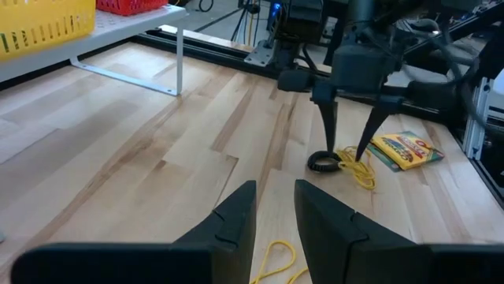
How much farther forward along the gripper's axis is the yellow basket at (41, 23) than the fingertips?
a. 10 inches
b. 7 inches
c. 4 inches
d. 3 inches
c
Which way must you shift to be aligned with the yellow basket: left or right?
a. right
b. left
b
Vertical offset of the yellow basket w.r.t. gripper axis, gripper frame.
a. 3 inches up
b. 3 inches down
a
